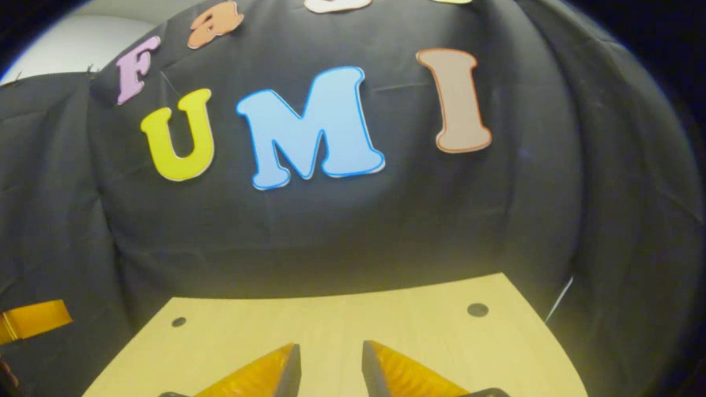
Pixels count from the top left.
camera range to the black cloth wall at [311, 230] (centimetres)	66.3
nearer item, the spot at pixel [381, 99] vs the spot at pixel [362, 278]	spot at pixel [381, 99]
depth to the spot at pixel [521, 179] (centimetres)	58.5
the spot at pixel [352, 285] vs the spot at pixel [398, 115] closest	spot at pixel [398, 115]
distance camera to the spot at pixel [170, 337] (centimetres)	48.9
